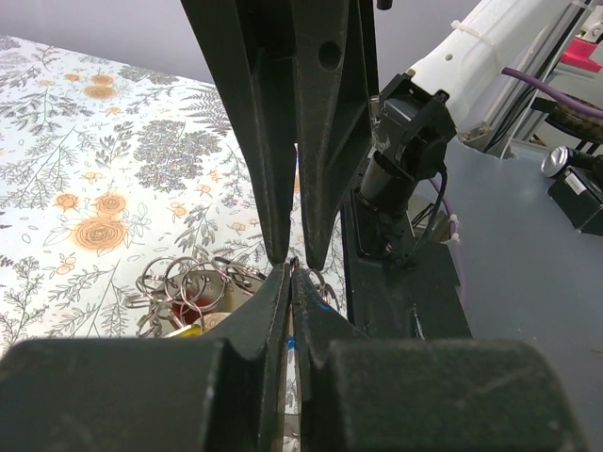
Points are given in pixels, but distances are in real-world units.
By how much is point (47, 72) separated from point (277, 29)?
528 mm

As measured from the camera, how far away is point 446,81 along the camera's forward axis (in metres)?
0.35

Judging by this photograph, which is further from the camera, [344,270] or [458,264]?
[458,264]

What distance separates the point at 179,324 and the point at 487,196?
1.581 ft

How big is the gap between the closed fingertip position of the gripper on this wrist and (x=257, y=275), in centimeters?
19.4

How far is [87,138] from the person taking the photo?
43.2cm

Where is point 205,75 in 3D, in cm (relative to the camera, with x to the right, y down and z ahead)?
(-15.1, -26.3, 63.0)

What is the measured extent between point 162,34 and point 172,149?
264 millimetres

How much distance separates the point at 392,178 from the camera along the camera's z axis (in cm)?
41.1

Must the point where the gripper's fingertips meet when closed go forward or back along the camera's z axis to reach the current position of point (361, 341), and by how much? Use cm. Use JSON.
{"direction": "back", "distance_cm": 11.5}

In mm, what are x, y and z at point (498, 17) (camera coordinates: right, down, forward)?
(188, -195, 335)

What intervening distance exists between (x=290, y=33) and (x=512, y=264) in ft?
1.38

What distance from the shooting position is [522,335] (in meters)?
0.37

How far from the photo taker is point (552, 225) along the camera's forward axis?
53.6 cm

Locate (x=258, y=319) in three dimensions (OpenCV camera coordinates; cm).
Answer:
(-0.9, 2.2, 8.9)

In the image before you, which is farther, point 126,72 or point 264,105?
point 126,72

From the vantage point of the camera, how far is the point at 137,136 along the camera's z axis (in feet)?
1.51

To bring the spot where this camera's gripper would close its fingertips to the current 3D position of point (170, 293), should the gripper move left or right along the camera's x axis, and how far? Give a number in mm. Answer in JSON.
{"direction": "left", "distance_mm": 100}

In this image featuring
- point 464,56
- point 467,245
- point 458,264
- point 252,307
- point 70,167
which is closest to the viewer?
point 252,307

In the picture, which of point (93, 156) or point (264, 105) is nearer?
point (264, 105)

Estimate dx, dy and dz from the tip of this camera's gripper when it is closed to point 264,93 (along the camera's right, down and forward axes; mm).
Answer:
(-10, -71, -5)

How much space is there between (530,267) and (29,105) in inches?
25.72

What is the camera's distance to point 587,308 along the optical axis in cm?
42.1

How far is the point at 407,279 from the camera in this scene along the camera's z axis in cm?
38.6

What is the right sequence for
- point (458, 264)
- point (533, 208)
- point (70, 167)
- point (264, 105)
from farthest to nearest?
1. point (533, 208)
2. point (458, 264)
3. point (70, 167)
4. point (264, 105)

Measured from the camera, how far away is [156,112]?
510 millimetres

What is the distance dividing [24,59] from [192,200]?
379mm
